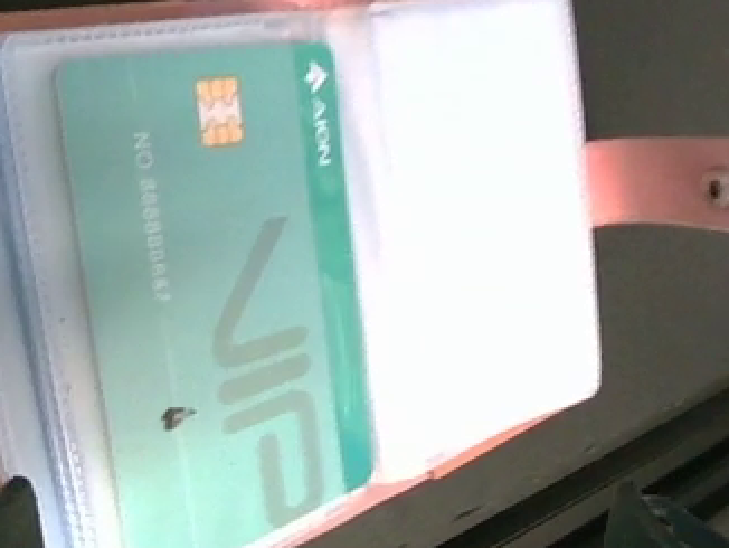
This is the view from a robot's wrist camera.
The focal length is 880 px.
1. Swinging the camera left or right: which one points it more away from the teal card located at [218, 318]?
Right
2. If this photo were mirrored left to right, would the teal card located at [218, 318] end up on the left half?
No
